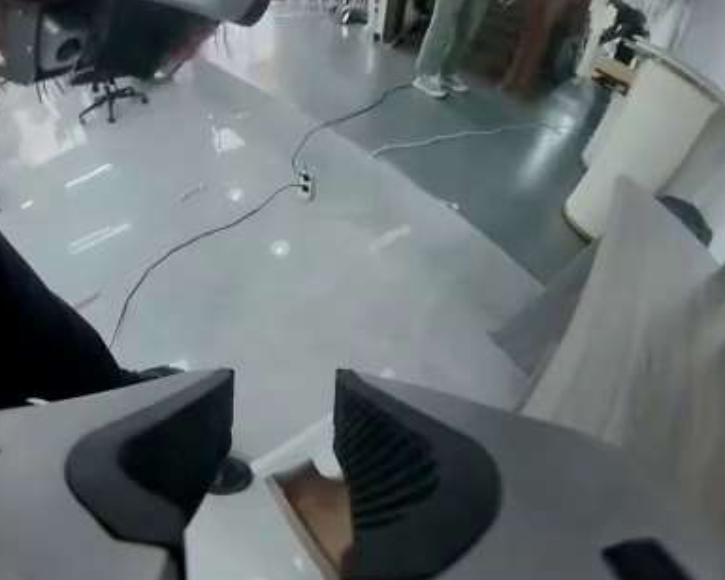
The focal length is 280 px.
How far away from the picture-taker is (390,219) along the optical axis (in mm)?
1424

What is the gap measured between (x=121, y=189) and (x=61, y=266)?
0.67 metres

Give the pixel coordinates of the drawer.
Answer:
(251, 567)

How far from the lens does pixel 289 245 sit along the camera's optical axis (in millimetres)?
1353

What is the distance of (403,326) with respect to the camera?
1.24 m

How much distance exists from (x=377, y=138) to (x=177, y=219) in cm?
120.4

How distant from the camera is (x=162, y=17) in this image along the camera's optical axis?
0.07 meters

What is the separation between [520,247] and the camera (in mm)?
1069

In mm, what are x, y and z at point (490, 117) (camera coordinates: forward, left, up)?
(1684, -918, 1105)

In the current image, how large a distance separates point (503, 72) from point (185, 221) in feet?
10.04

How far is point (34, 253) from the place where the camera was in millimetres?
1033

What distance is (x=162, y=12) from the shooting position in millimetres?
71

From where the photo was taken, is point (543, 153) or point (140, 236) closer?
point (140, 236)

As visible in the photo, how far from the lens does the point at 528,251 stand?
106.6 cm

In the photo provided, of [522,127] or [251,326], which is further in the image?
[522,127]

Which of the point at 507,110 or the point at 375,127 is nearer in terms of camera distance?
the point at 375,127

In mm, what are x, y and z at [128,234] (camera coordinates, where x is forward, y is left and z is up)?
(1232, 1310, 275)

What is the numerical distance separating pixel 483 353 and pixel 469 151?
3.263ft
